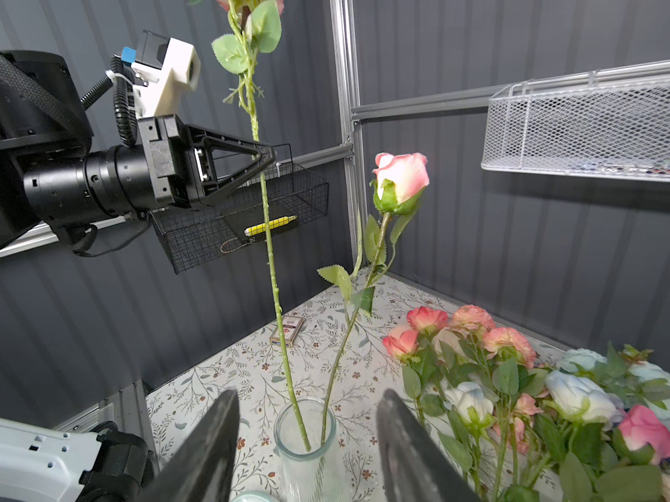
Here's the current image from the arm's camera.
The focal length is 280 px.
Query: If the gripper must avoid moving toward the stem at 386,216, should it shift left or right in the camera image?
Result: left
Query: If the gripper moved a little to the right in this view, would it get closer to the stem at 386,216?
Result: yes
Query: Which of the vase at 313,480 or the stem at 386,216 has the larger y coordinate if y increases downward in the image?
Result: the vase
